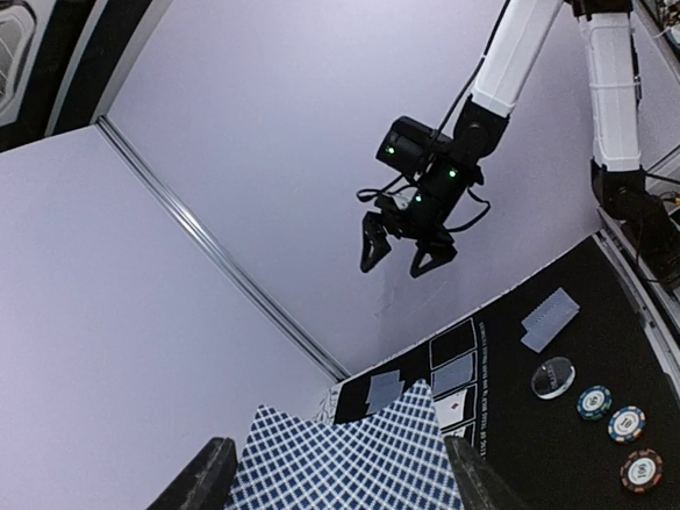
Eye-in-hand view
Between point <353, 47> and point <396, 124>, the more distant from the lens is point <353, 47>.
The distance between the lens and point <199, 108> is 0.818 m.
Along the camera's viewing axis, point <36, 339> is 0.551 m out.
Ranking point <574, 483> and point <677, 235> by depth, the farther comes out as point <677, 235>.
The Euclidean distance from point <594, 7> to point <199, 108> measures 0.783 m.
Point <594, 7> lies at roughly 0.313 m from the camera.
